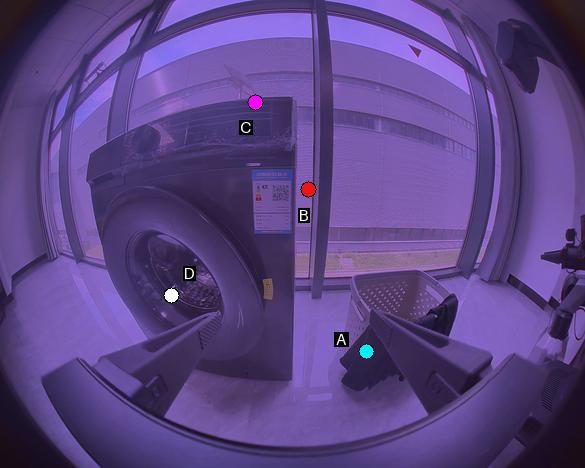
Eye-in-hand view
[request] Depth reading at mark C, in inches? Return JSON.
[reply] {"answer_in": 8.2}
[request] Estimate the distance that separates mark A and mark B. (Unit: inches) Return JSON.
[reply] {"answer_in": 31.4}
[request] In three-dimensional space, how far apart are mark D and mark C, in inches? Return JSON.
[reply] {"answer_in": 22.4}
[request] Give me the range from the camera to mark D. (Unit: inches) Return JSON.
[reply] {"answer_in": 16.4}
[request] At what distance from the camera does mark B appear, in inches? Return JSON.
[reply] {"answer_in": 34.7}
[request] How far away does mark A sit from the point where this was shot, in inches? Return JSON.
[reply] {"answer_in": 14.8}
